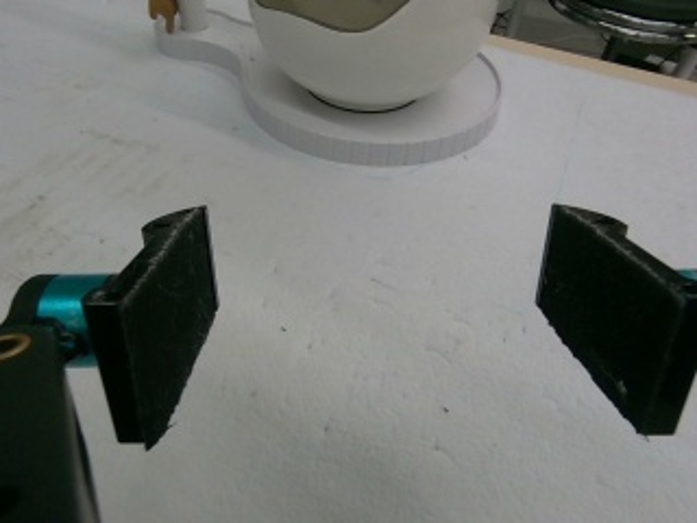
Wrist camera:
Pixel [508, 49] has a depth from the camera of 38 centimeters.
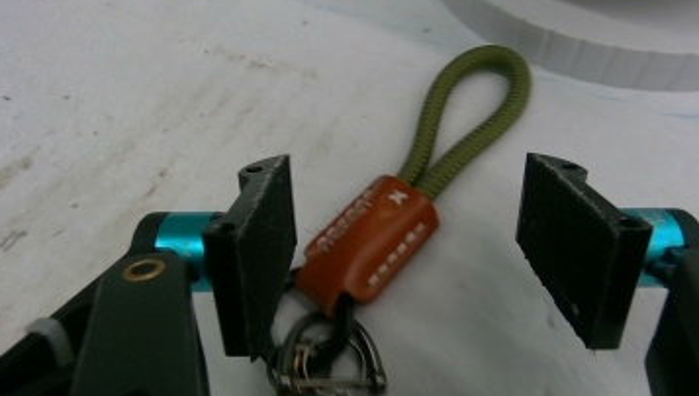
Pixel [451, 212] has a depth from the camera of 12 centimeters.
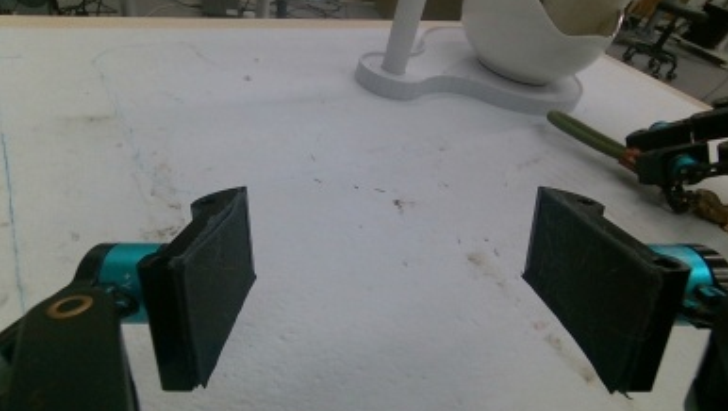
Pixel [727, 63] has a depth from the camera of 348 centimeters.
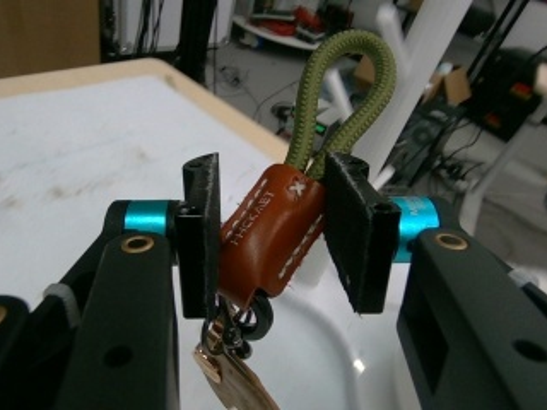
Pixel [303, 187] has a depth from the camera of 11 centimeters.
